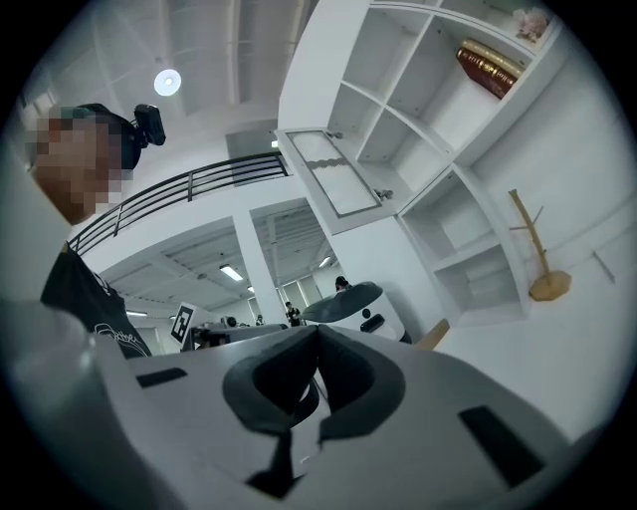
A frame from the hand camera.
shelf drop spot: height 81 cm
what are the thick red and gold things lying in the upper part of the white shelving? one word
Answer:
books
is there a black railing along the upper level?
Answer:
yes, there's one
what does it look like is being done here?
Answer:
it looks like someone is working with a gripper next to a white shelving unit, maybe to arrange things on it.
What's the distance between the spot at (333, 179) and the spot at pixel (256, 160), in cm? A rough figure will do. Write numbers in words.
Answer:
two hundred fifty-nine centimetres
How far from the camera would you say the spot at pixel (194, 229) is, in cm? A rough figure will do. Write numbers in words.
Answer:
one hundred fifty centimetres
i need the depth for the spot at (333, 179)
(in cm) A rough figure will do. Write numbers in words.
Answer:
fifty-four centimetres
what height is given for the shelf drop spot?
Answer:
81 cm
